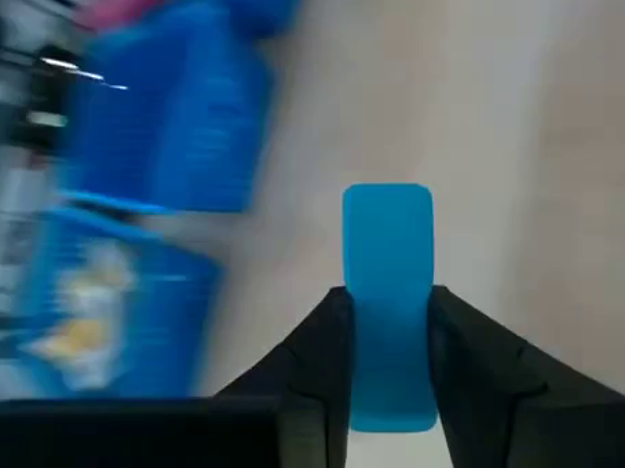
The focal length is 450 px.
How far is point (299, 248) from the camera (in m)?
0.23
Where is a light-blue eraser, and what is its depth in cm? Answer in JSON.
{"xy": [387, 208], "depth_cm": 9.8}
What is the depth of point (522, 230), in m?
0.17
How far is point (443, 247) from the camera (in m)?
0.18
